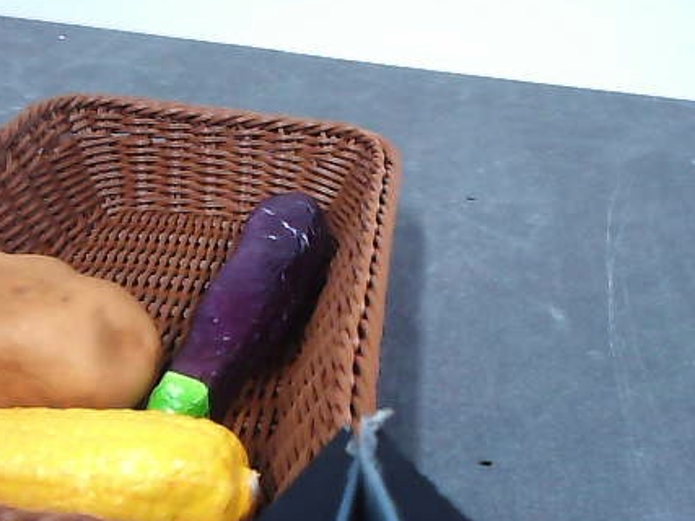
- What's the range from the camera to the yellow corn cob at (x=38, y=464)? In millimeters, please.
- 206 mm
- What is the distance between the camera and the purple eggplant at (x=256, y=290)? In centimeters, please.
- 29.7 cm
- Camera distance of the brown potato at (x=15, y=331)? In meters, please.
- 0.229 m
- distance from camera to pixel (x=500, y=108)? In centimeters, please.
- 64.4 cm
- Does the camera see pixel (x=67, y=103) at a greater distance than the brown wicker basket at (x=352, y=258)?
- yes
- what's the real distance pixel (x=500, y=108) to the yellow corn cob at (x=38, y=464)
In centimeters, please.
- 52.5 cm
